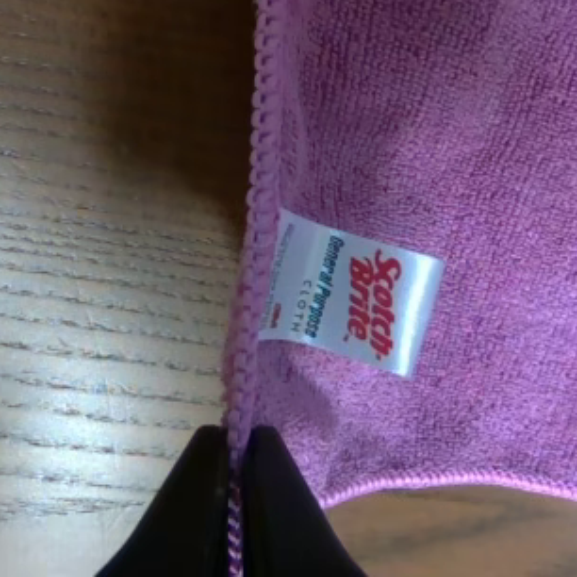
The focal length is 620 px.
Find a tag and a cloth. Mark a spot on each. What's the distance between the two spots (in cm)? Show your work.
Tag: pixel (351, 283), depth ≈ 13.5 cm
Cloth: pixel (544, 98), depth ≈ 13.2 cm
Offset in the image plane ≈ 5.8 cm
Depth offset = 13.5 - 13.2 = 0.3 cm
Straight-line distance = √(offset in the image plane² + depth offset²) = √(5.8² + 0.3²) = 5.8 cm
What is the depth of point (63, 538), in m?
0.153
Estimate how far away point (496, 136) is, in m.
0.133
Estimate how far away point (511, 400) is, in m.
0.150
